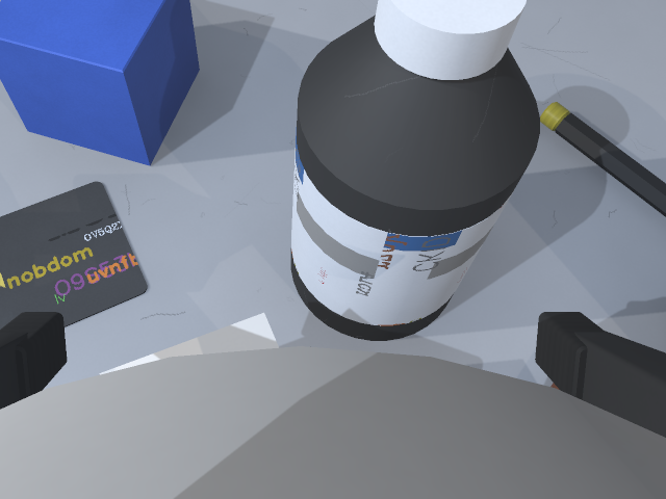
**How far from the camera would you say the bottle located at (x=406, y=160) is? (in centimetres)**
~15.2 centimetres

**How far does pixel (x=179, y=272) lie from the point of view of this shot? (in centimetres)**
~24.2 centimetres

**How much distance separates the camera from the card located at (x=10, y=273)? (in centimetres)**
~23.6 centimetres

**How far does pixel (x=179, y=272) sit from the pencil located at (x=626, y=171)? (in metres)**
~0.180 metres

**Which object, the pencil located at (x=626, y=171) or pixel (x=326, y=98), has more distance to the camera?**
the pencil located at (x=626, y=171)

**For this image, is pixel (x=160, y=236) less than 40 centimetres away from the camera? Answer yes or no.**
yes

